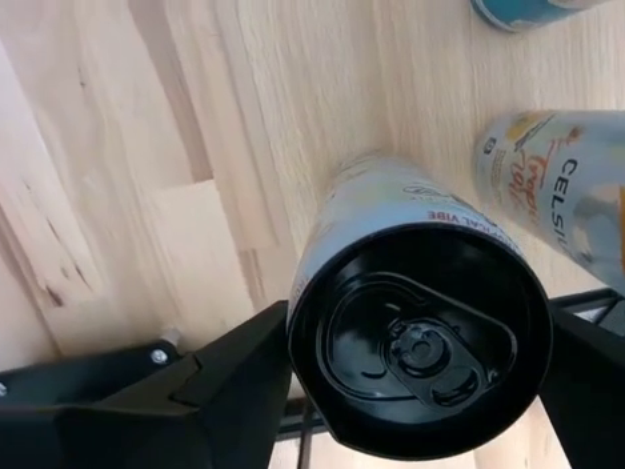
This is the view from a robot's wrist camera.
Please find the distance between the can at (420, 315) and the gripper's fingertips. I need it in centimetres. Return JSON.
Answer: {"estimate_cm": 1.9}
